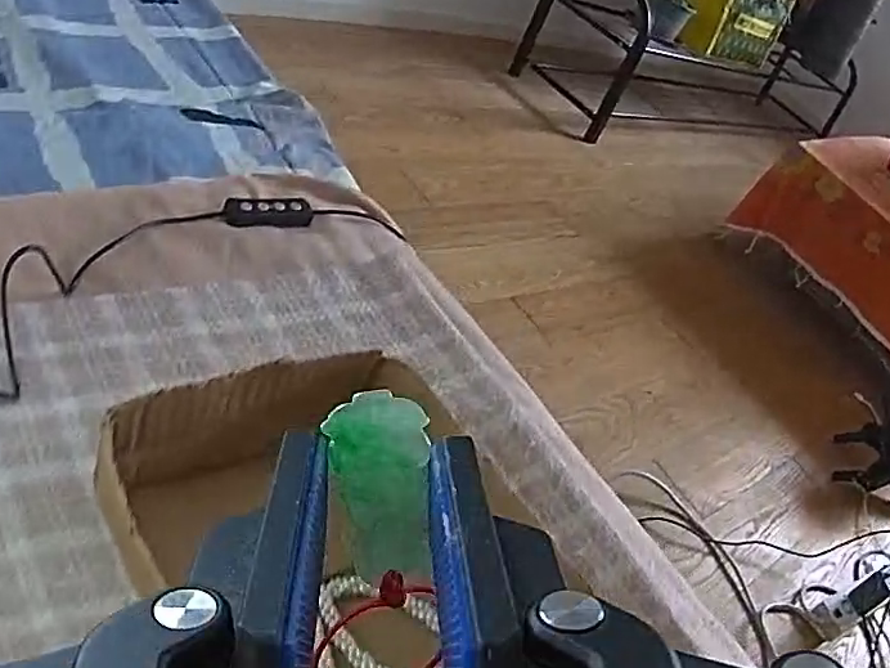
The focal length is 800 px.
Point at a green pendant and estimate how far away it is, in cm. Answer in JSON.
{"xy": [377, 491], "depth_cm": 11.4}
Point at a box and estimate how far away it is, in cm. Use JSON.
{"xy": [165, 475], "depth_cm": 38.4}
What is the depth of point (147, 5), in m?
0.90
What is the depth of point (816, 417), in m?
1.26
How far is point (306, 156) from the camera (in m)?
0.72
